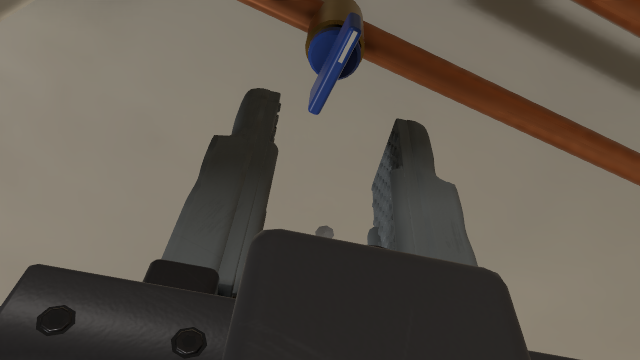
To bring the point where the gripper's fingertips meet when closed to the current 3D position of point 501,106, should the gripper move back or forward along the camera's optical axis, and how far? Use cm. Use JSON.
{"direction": "forward", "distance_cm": 10.6}

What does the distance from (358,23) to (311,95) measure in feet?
0.13

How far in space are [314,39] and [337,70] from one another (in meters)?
0.02

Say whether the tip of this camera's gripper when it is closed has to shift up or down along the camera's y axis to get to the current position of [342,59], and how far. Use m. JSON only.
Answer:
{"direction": "up", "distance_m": 0.037}

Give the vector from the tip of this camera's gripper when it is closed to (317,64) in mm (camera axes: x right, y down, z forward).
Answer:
(-4, -40, 65)

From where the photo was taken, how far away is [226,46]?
0.32 meters

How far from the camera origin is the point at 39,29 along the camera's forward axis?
1.057 ft

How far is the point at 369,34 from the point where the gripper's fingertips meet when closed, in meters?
0.11

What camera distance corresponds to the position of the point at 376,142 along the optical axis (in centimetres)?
36.4

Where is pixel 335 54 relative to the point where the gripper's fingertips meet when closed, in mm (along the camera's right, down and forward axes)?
(3, -40, 44)

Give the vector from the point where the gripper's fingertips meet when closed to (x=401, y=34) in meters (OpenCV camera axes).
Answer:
(0.049, -0.081, 0.154)

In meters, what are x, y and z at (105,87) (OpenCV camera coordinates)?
(-0.153, -0.066, 0.346)

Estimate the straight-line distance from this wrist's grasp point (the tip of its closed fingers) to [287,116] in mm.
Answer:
201

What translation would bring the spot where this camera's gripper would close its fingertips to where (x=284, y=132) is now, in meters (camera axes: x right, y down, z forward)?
(-0.030, -0.023, 0.204)

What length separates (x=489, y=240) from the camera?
419 millimetres

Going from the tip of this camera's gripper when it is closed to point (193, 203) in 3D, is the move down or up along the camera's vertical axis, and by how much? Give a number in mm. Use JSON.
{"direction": "down", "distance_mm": 17}

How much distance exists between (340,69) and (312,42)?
0.02m

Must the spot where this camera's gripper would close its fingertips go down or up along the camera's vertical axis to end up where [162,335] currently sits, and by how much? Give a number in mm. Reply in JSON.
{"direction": "down", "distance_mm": 34}

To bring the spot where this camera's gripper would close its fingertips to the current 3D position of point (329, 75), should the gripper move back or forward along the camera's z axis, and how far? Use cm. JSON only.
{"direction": "forward", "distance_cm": 4.9}

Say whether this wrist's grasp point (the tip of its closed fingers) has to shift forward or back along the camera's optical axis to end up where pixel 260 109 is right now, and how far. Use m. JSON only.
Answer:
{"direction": "back", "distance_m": 0.022}
